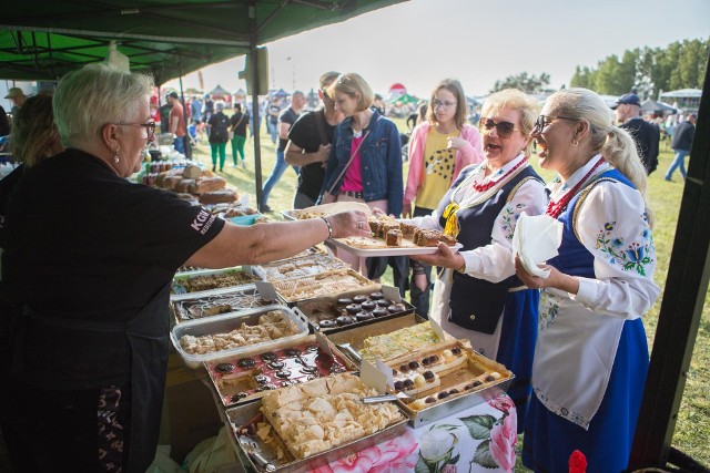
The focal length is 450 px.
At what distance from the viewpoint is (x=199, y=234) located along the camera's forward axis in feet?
4.59

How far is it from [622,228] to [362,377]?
3.88 ft

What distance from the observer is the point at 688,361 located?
115 cm

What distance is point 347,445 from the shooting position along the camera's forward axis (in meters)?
1.38

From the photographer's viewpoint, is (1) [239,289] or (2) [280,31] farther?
(2) [280,31]

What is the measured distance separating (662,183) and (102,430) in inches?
617

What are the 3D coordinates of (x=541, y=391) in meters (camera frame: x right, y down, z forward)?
(0.90, 0.75, 2.15)

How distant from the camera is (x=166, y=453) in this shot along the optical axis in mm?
2215

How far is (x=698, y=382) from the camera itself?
12.3 feet

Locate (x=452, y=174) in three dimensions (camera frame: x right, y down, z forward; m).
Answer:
(0.90, -0.58, 4.14)

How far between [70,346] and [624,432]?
2215 mm

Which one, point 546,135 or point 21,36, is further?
point 21,36

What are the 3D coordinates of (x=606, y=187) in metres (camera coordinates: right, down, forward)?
(1.03, -0.20, 1.83)

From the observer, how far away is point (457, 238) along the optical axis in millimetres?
2572

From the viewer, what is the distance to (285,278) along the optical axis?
3008 millimetres

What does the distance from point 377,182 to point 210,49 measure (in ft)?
14.6

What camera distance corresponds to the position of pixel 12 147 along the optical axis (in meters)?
2.57

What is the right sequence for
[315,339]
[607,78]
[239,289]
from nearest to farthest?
[315,339] → [239,289] → [607,78]

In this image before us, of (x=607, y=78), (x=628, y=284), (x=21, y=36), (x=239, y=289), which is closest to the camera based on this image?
(x=628, y=284)

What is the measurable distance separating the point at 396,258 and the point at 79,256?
10.8 ft

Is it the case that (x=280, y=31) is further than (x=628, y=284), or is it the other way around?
(x=280, y=31)

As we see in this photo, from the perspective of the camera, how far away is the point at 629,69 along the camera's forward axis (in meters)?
73.1

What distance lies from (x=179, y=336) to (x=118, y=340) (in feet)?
2.45
